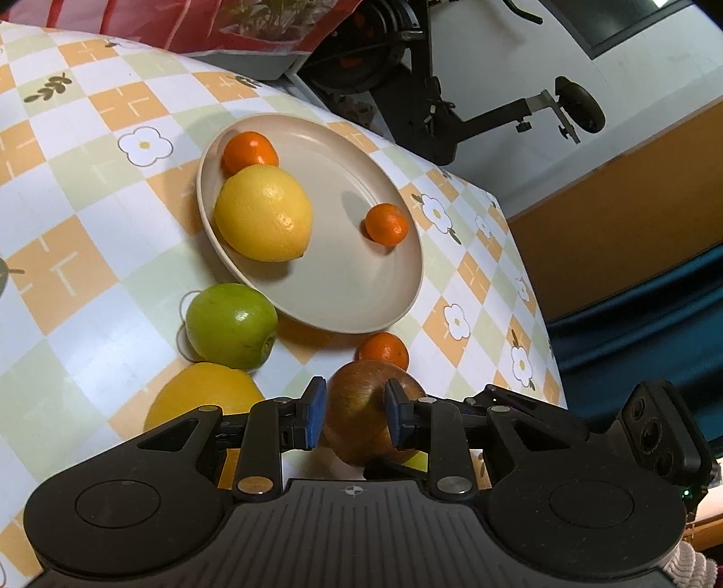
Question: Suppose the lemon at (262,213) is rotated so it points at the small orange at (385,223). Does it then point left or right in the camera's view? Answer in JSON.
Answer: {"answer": "right"}

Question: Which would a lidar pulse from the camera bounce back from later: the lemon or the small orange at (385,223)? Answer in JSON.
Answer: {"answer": "the small orange"}

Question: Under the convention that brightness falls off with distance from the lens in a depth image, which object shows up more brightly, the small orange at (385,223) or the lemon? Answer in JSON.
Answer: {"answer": "the lemon"}

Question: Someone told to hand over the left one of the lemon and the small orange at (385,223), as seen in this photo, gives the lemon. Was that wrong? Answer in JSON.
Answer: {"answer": "no"}

